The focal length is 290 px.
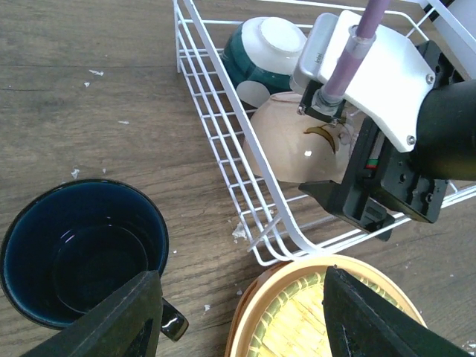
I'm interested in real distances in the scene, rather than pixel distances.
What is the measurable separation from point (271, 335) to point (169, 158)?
0.194 metres

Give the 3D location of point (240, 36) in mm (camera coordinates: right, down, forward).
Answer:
(0, -154, 311)

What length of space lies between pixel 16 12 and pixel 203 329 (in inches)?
15.33

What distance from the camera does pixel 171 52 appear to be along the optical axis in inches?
14.62

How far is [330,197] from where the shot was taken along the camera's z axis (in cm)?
19.2

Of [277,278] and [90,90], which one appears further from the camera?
[90,90]

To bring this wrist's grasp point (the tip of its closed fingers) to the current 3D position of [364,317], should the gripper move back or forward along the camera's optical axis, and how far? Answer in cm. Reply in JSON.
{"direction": "back", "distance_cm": 3.0}

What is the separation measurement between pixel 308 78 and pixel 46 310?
19.9cm

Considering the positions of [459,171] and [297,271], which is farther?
[297,271]

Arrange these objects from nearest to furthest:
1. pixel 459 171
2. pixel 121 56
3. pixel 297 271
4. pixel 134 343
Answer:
pixel 134 343 → pixel 459 171 → pixel 297 271 → pixel 121 56

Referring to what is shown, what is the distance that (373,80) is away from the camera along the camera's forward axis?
0.499 ft

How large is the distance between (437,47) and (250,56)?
6.95 inches

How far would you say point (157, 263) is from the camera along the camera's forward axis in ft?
0.630

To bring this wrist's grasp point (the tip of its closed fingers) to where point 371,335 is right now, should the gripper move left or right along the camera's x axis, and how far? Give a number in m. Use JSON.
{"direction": "right", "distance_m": 0.027}

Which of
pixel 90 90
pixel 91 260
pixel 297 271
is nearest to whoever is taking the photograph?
pixel 91 260

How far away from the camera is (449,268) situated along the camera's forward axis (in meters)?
0.369

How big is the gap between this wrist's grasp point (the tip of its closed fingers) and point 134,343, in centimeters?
3.5

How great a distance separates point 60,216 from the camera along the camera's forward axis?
7.90 inches

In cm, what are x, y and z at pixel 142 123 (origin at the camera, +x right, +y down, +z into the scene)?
(-10.6, -6.3, 31.4)

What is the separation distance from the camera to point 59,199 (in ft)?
0.601

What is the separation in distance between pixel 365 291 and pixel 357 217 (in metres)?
0.122

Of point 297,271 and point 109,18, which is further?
point 109,18

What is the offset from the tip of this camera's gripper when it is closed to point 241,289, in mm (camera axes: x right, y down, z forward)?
(0, 67, 178)

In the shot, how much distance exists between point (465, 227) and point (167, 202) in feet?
1.362

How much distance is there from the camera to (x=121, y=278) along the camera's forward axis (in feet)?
0.787

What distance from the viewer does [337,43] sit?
150 mm

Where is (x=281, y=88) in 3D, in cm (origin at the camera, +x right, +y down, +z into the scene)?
(4.5, -10.2, 32.3)
